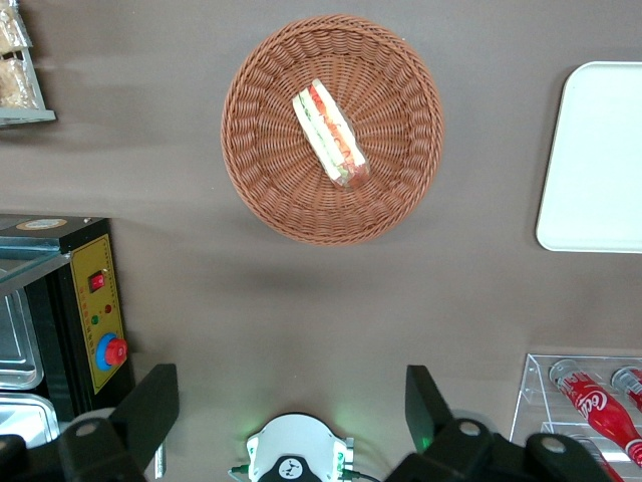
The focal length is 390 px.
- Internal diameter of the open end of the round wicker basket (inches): 10.8
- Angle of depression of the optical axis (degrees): 73
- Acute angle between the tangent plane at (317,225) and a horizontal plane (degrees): 55
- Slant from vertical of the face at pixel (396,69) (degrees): 28
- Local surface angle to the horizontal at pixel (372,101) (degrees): 4
